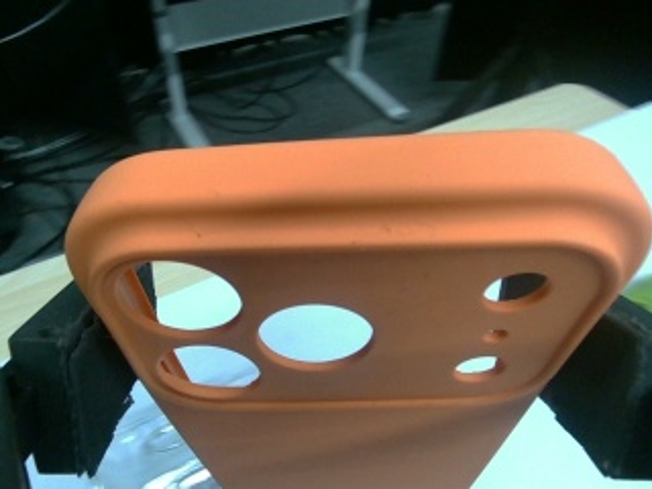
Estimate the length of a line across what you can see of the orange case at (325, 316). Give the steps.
True size ≈ 6.9 cm
Opposite edges: (108, 327), (612, 303)
Size in pixels = √((612 − 108)² + (327 − 303)²) = 505 px
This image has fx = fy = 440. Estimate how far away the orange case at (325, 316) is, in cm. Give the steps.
Depth = focal length × true size / size in pixels = 440 × 6.9 / 505 = 6.0 cm
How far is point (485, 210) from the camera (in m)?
0.049
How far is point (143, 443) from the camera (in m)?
0.260
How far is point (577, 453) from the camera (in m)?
0.259
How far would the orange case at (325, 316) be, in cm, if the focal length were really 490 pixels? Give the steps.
Depth = focal length × true size / size in pixels = 490 × 6.9 / 505 = 6.7 cm
